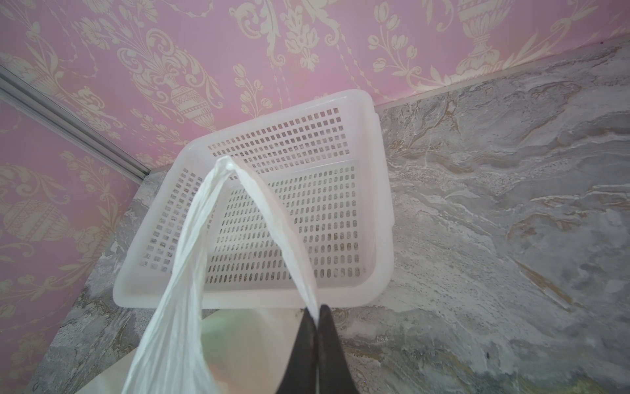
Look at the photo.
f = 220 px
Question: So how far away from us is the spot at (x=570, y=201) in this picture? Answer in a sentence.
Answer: From the viewpoint of this photo, the spot at (x=570, y=201) is 24.2 centimeters away.

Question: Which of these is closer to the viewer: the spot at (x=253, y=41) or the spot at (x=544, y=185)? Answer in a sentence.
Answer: From the camera's viewpoint, the closer of the spot at (x=253, y=41) and the spot at (x=544, y=185) is the spot at (x=544, y=185).

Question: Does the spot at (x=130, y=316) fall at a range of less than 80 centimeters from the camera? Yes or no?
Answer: Yes

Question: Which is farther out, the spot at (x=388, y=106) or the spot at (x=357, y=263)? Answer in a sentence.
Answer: Between the spot at (x=388, y=106) and the spot at (x=357, y=263), the object deeper in the scene is the spot at (x=388, y=106).

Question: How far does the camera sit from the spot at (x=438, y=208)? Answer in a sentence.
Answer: From where the picture was taken, the spot at (x=438, y=208) is about 29.1 centimeters away.

